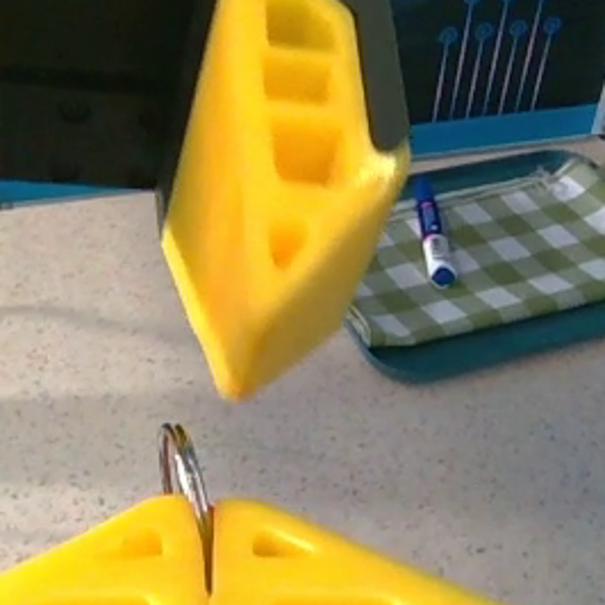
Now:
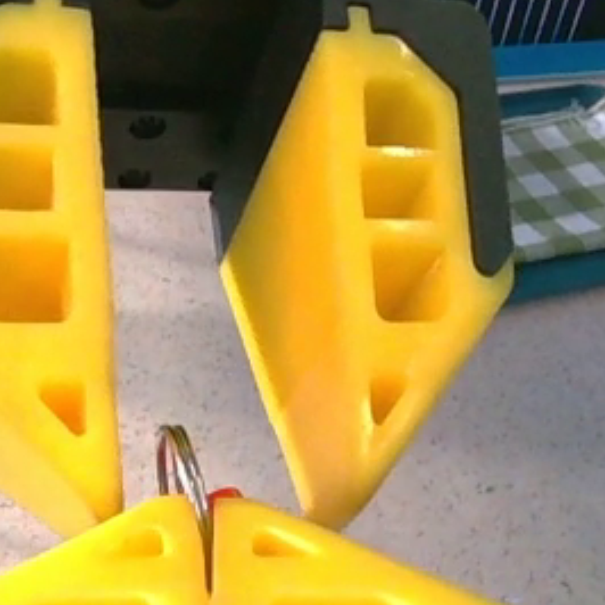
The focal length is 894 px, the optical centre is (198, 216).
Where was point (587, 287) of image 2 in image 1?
[564, 345]
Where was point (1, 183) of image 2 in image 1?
moved
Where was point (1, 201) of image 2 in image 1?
moved
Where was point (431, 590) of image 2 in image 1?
on the gripper
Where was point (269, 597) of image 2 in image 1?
on the gripper
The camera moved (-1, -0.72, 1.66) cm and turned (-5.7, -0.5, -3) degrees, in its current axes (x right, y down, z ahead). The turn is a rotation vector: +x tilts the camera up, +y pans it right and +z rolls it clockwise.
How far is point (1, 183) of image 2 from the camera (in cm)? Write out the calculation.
Match in image 1: it moved, so can't triangulate
Depth ≈ 10.8 cm
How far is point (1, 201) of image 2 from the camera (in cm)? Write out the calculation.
Match in image 1: it moved, so can't triangulate
Depth ≈ 11.0 cm
